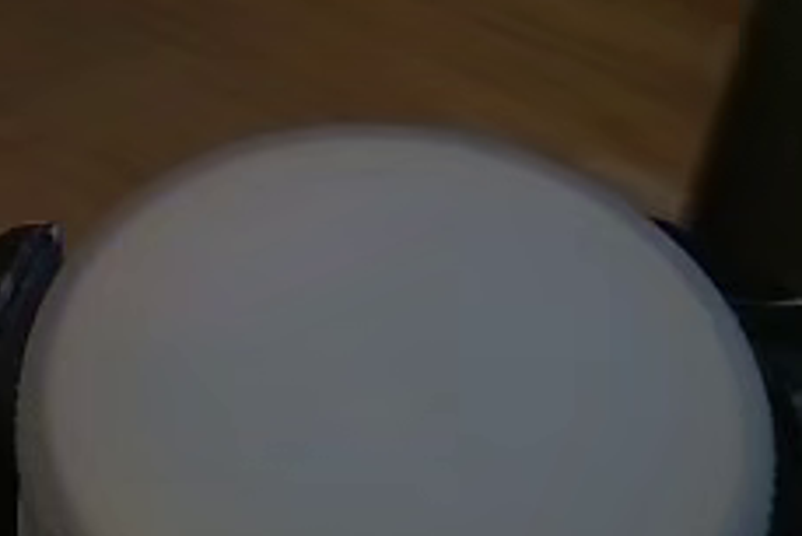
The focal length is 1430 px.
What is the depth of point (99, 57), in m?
0.385
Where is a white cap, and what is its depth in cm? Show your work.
Position in the image: (393, 432)
Opposite edges: (22, 495), (768, 495)
Size in pixels = 768 − 22 = 746 px
True size ≈ 3.4 cm
Distance from the camera = focal length × true size ÷ size in pixels = 1430 × 3.4 ÷ 746 = 6.5 cm
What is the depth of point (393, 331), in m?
0.069
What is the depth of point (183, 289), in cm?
7.1
